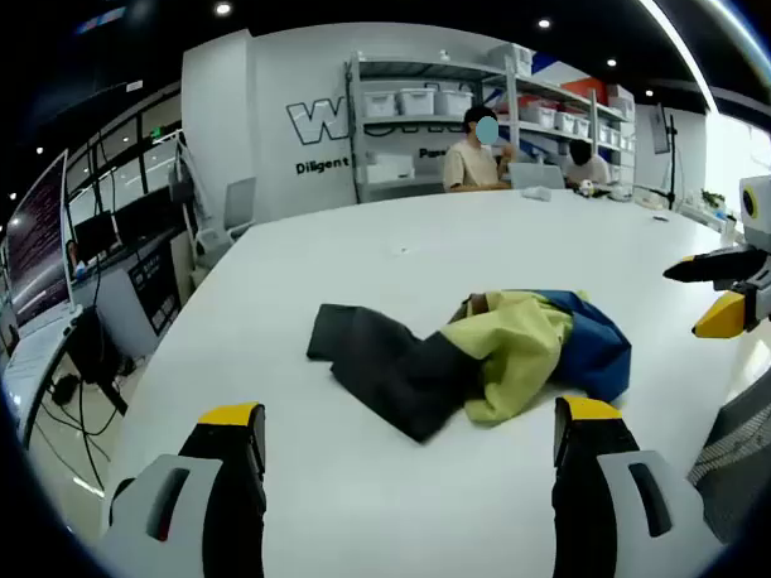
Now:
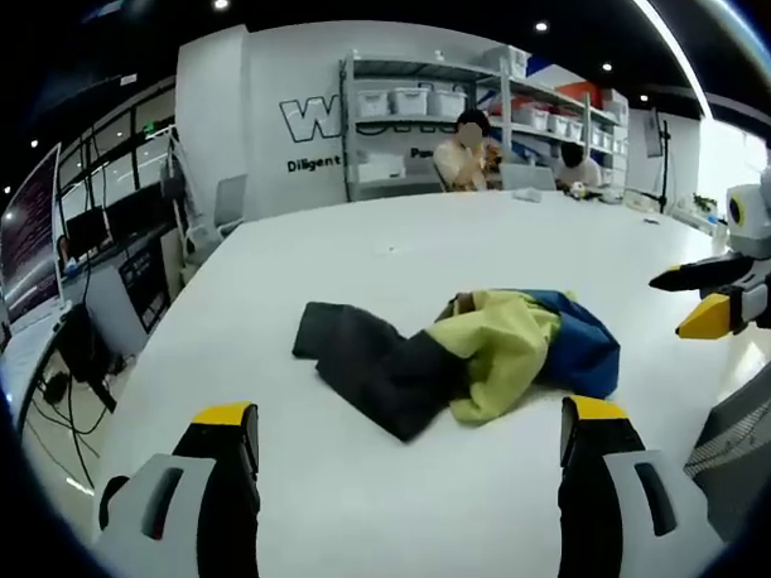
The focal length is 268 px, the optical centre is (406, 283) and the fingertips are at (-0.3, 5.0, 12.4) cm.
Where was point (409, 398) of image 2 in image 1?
[425, 399]
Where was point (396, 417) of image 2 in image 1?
[412, 417]
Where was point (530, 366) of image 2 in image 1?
[544, 367]
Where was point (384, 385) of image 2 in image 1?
[400, 386]
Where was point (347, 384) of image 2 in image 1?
[362, 385]
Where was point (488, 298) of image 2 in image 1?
[502, 299]
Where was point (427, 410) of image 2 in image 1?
[442, 411]
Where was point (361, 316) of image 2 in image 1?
[375, 317]
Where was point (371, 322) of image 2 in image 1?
[385, 324]
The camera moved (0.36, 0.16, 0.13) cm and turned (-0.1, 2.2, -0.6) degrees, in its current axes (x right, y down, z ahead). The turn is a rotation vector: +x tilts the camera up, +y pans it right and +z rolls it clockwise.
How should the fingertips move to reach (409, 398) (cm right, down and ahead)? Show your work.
Same point in image 1: (425, 399)
Lens distortion: small
Without the rotation = (425, 399) rotated by (0.1, -2.2, 0.6) degrees = (413, 398)
Parallax in x = 413 - 409 = 4 px, too small to triangulate
Estimated depth ≈ 20.8 cm
Right of the camera ≈ 0.3 cm
Down from the camera ≈ 9.5 cm
From the fingertips = (right, down, depth) - fingertips = (0.3, 9.5, 20.8) - (-0.3, 5.0, 12.4) = (0.6, 4.5, 8.4) cm
Between the fingers? no
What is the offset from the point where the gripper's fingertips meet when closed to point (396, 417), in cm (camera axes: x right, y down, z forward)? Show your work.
Same point in image 1: (412, 417)
Lens distortion: small
Without the rotation = (412, 417) rotated by (0.1, -2.2, 0.6) degrees = (400, 416)
Parallax in x = 400 - 396 = 4 px, too small to triangulate
Estimated depth ≈ 19.7 cm
Right of the camera ≈ -0.7 cm
Down from the camera ≈ 10.7 cm
From the fingertips = (right, down, depth) - fingertips = (-0.7, 10.7, 19.7) - (-0.3, 5.0, 12.4) = (-0.4, 5.7, 7.3) cm
Between the fingers? no
